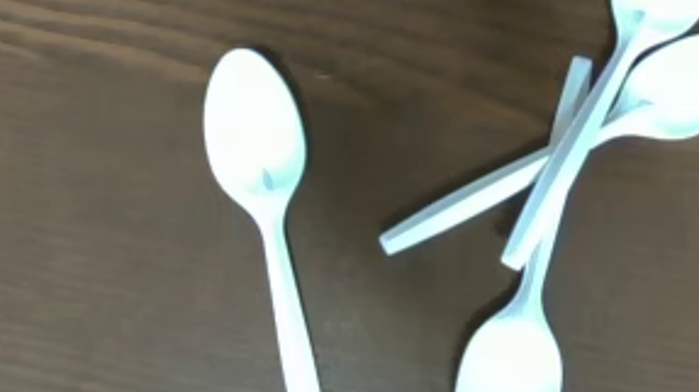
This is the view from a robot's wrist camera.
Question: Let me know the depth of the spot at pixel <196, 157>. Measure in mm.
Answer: 316 mm, roughly.

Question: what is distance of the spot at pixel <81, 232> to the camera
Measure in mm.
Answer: 312 mm or so.

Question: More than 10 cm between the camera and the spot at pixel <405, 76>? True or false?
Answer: true

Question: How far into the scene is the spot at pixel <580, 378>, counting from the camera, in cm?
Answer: 29.0 cm, roughly.

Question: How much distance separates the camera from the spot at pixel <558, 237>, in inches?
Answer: 11.9 in from the camera.

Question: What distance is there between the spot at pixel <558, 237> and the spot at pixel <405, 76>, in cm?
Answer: Close to 8.8 cm.

